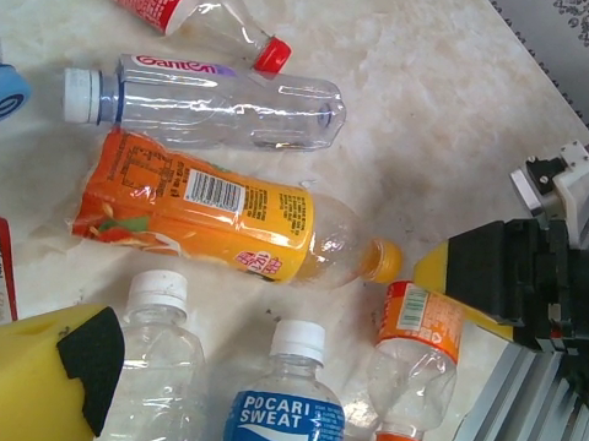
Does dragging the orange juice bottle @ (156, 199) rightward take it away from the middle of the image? no
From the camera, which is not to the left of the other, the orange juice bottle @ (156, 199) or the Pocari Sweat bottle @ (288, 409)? the Pocari Sweat bottle
